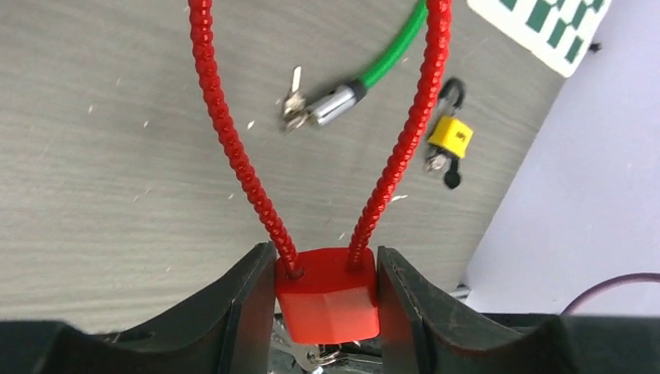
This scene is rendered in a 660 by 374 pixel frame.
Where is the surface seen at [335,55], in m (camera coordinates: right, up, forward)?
(0.004, 0.109, 0.367)

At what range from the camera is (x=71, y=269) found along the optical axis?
0.299 m

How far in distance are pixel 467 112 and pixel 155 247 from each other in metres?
0.387

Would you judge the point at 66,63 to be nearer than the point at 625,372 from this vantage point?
No

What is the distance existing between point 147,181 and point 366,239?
225mm

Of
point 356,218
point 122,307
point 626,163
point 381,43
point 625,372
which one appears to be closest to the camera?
point 625,372

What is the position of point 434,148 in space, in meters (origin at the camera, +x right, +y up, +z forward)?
(0.123, 0.045, 0.514)

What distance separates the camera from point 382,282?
0.402 feet

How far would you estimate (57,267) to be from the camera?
0.293m

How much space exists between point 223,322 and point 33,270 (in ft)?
0.880

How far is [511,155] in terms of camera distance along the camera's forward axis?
662 mm

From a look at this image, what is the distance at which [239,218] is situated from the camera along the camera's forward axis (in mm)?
377

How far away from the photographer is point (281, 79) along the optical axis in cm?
34.3

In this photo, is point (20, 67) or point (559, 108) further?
point (559, 108)

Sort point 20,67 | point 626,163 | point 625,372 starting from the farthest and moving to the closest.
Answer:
point 626,163
point 20,67
point 625,372

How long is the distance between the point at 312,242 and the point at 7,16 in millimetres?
308

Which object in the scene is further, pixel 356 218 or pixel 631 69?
pixel 631 69

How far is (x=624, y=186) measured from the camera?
25.17 inches

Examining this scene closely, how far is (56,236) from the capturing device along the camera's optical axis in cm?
28.4

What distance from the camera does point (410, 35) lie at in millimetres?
400

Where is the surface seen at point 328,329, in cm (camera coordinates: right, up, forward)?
(0.0, -4.7, 14.3)

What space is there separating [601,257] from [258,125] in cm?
57.7

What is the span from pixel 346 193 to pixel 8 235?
28.6 centimetres
